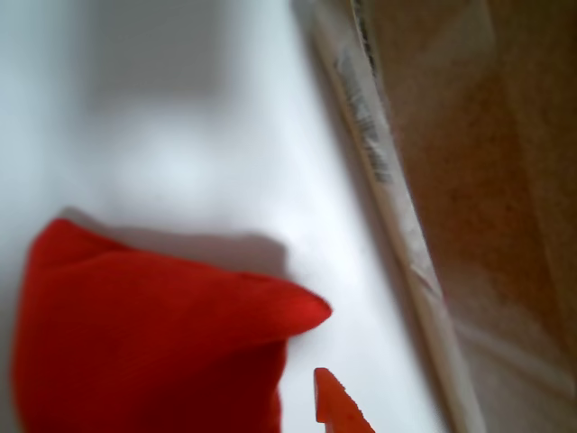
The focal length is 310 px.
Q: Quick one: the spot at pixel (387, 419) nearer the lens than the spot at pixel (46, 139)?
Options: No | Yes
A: No
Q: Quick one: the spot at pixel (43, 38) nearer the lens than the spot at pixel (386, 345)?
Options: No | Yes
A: Yes
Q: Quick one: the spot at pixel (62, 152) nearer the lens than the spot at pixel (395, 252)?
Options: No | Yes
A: Yes
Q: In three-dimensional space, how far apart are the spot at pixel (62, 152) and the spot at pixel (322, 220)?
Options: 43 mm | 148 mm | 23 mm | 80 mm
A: 80 mm
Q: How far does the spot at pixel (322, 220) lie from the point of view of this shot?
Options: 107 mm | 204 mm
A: 107 mm
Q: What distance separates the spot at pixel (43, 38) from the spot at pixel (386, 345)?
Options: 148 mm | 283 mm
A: 148 mm
